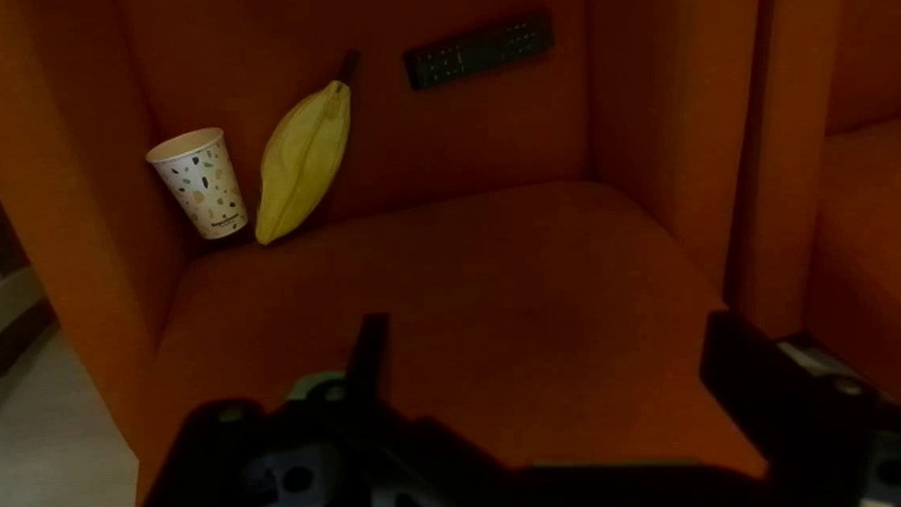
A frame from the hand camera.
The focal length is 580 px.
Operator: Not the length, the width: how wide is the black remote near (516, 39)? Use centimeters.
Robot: Something like 4.7 cm.
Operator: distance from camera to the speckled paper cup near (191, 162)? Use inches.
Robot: It's about 25.4 in away.
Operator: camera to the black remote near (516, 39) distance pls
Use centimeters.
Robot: I'd estimate 71.4 cm.
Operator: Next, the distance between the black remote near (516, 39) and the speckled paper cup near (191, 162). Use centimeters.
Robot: About 40.8 cm.
